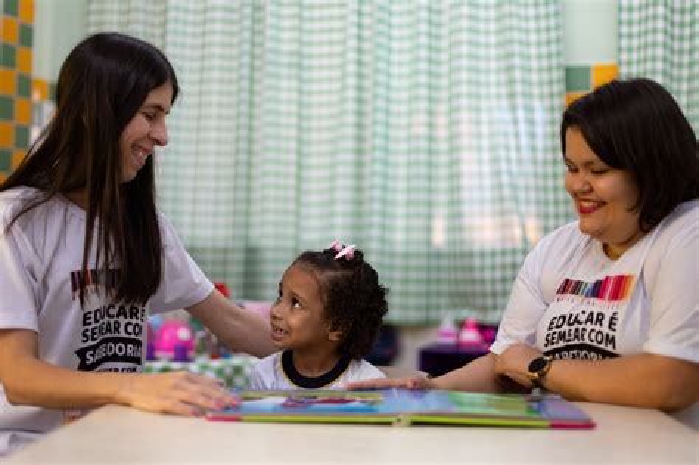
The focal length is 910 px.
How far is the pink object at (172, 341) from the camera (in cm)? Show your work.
Endpoints: (154, 341), (194, 341)
Actual size ≈ 15.2 cm
Size in pixels = 194 − 154 = 40 px
Depth = focal length × actual size / size in pixels = 910 × 15.2 / 40 = 345.8 cm
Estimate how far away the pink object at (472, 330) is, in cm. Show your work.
Endpoints: (470, 317), (470, 346)
Actual size ≈ 13.1 cm
Size in pixels = 346 − 317 = 29 px
Depth = focal length × actual size / size in pixels = 910 × 13.1 / 29 = 411.1 cm
